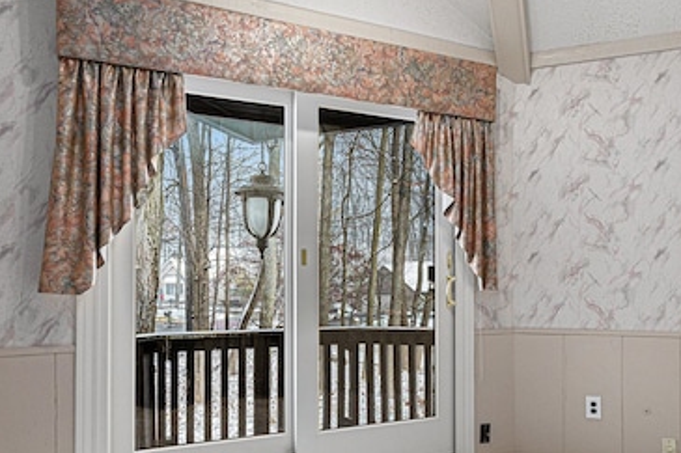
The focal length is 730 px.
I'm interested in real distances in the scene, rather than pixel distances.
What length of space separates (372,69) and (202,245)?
1167 millimetres

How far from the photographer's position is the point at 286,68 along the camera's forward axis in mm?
3363

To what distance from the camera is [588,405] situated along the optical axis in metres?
3.70

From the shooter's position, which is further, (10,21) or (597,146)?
(597,146)

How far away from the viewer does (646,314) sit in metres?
3.60

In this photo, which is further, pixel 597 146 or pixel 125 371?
pixel 597 146

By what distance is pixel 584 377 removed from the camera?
12.2ft

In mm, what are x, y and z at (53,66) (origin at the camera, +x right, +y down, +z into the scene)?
(-1105, -614, 2989)

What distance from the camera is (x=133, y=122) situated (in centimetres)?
302

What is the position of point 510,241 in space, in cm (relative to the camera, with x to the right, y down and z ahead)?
(93, 8, 391)

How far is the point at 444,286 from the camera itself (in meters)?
3.83

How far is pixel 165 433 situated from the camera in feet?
10.5

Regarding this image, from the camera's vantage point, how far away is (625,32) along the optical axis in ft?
12.2

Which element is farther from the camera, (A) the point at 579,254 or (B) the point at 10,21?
(A) the point at 579,254

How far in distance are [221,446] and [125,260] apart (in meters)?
0.94

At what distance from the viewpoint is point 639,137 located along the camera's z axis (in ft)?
12.0

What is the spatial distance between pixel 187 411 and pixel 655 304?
235cm

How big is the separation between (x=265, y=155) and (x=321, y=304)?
75 cm

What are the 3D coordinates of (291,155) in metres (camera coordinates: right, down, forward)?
(-0.22, -0.33, 3.49)

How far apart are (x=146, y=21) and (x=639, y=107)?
240 centimetres

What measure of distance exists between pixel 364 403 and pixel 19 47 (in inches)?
85.0
